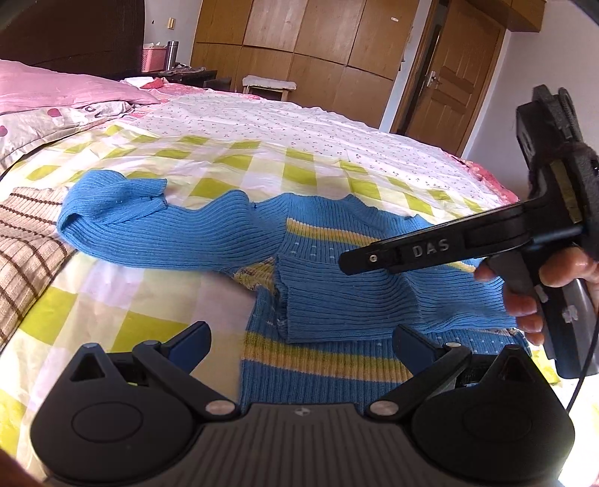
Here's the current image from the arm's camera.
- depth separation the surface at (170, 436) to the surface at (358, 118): 204.1 centimeters
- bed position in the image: (232, 158)
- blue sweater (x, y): (318, 270)
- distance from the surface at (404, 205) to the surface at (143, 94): 86.9 centimeters
